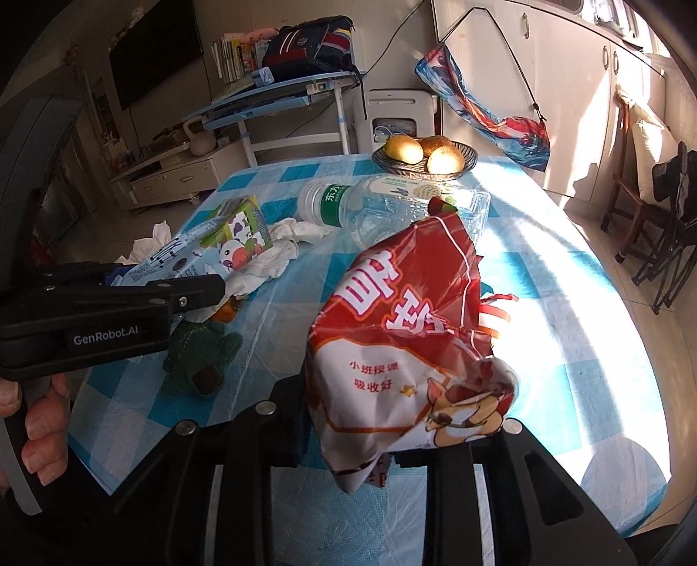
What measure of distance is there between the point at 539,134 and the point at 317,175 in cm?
98.9

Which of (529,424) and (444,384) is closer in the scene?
(444,384)

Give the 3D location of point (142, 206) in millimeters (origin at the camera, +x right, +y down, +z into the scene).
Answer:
(-1736, -718, 1669)

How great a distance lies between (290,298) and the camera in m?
0.20

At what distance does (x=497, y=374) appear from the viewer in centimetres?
6.2

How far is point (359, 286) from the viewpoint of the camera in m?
0.09

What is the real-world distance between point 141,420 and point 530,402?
9.92 inches

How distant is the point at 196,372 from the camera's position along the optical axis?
13.6cm

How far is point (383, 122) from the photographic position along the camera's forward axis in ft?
3.29

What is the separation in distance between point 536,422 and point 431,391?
0.332 ft

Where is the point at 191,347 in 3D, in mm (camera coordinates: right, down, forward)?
(-95, 33, 139)

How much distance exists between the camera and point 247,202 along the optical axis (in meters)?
0.15

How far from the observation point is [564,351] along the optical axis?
0.13m

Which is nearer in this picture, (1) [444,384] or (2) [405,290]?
(1) [444,384]

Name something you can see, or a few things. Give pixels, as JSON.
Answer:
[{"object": "red bag", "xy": [405, 330]}]

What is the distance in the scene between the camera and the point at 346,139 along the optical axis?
43.50 inches

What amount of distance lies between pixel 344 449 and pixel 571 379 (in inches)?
5.80

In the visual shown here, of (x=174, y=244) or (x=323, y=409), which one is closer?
(x=323, y=409)
